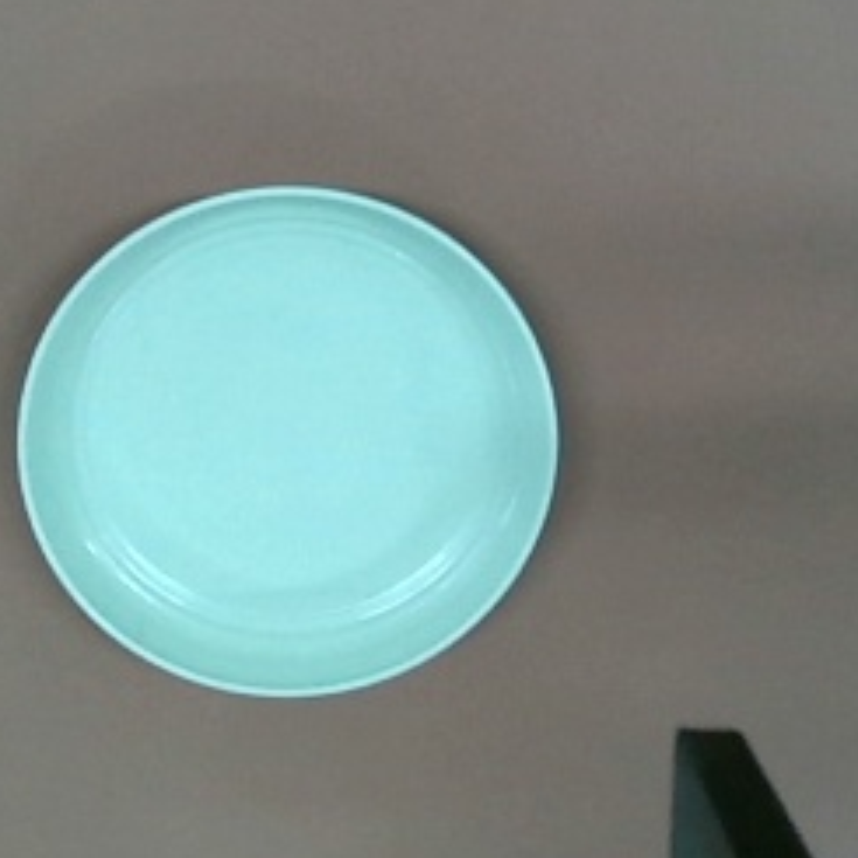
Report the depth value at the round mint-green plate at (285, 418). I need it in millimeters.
About 516 millimeters from the camera.

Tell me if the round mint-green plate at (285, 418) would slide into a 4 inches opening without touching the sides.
no

